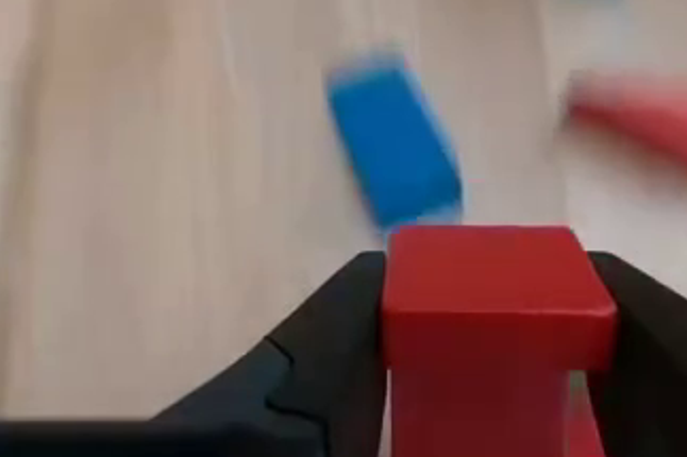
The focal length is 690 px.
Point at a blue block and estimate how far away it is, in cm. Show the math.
Position in the image: (405, 168)
Endpoints: (350, 157), (434, 126)
Size in pixels = sqrt((434 - 350)**2 + (157 - 126)**2) = 90 px
Real size ~ 2.9 cm
Depth = focal length * real size / size in pixels = 690 * 2.9 / 90 = 22.2 cm
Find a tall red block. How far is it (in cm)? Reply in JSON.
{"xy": [498, 307], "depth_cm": 8.8}
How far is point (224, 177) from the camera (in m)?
0.236
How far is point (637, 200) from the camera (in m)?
0.236
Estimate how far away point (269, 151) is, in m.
0.239
